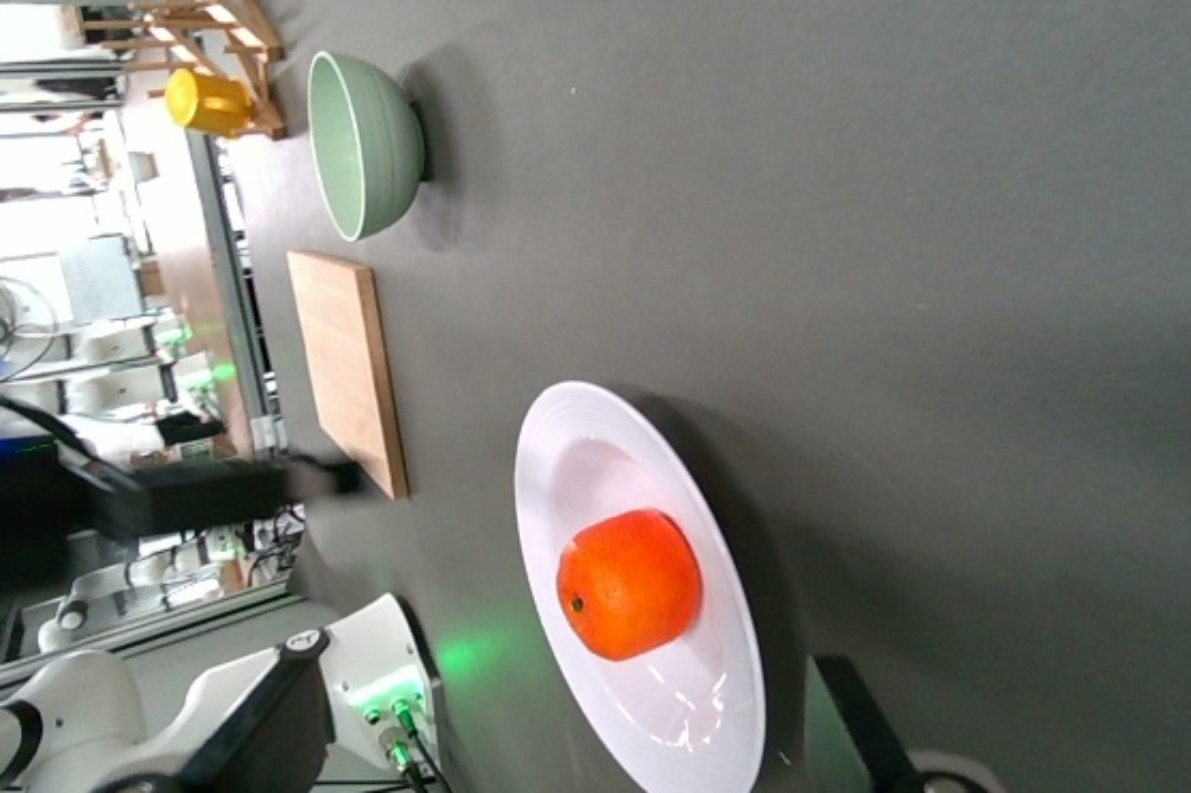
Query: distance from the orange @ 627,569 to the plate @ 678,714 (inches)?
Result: I get 3.9 in.
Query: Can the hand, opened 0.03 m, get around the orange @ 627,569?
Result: No
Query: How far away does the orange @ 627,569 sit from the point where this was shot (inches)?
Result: Maybe 14.8 in.
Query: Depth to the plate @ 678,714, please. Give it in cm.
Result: Estimated at 41.9 cm.
